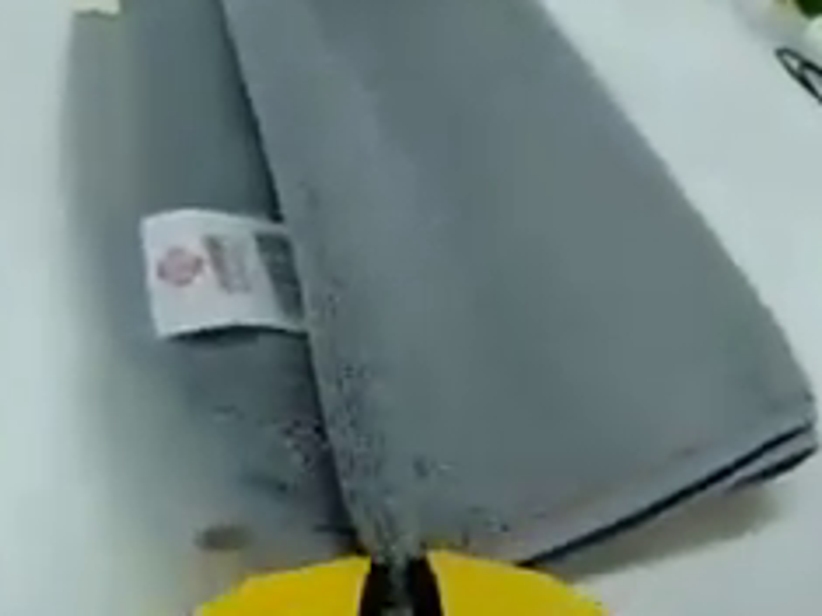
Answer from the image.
The white fabric label measures 1.2 inches across.
The white fabric label appears at a camera distance of 5.9 inches.
